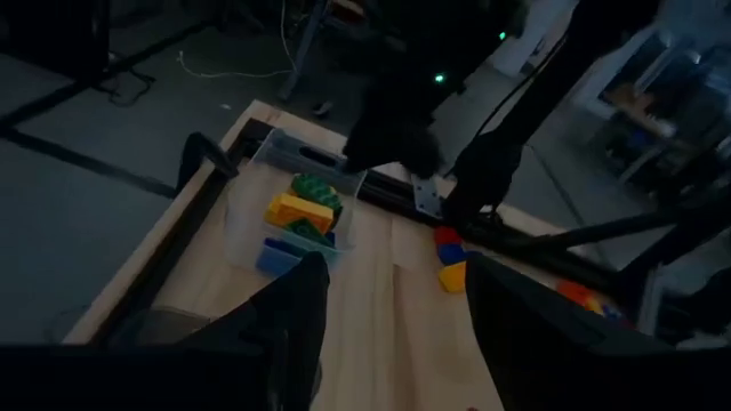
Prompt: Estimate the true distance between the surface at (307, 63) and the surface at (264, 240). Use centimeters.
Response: ~286.7 cm

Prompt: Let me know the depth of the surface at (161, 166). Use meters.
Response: ~1.628 m

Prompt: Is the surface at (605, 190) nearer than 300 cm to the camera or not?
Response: No

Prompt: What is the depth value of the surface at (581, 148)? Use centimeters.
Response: ~501.8 cm

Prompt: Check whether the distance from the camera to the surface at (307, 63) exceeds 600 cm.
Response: No

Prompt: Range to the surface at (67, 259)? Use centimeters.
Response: ~115.5 cm

